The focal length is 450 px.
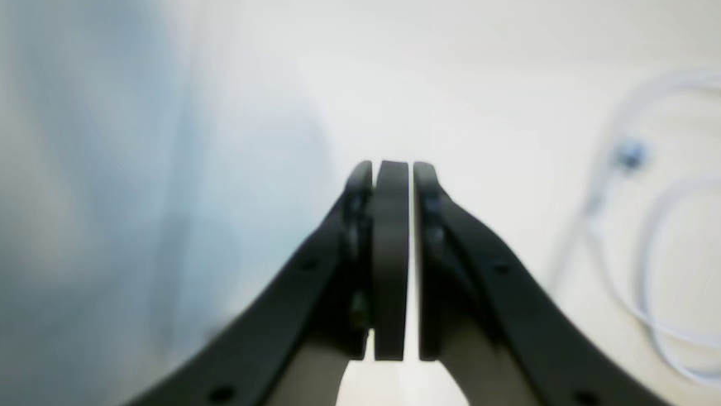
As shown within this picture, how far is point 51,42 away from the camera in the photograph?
0.162m

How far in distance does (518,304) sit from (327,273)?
0.033m

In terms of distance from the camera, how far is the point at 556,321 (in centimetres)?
6.5

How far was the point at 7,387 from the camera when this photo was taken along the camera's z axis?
0.493 feet

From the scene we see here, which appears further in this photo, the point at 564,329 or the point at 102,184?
the point at 102,184

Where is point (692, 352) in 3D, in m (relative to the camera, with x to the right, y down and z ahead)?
(0.166, 0.075, 0.206)

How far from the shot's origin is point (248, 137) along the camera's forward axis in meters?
0.172

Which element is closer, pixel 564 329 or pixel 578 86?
pixel 564 329

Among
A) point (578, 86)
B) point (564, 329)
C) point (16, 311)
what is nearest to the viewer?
point (564, 329)

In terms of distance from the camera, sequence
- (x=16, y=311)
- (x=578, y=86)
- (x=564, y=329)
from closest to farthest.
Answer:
(x=564, y=329)
(x=16, y=311)
(x=578, y=86)

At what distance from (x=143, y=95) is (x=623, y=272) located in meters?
0.213

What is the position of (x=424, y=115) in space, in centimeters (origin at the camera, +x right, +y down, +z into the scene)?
(2.7, -3.6, 18.7)

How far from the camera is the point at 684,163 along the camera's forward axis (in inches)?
8.38

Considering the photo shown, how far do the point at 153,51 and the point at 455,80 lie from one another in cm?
11.3

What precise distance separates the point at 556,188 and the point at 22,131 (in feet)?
0.659

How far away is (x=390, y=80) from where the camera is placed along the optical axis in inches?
7.29

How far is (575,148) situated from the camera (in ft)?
0.659

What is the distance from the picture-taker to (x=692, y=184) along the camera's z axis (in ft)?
0.699

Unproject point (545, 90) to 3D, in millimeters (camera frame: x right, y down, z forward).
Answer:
(83, -50, 199)

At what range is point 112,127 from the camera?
0.163 metres

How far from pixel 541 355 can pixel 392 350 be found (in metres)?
0.038
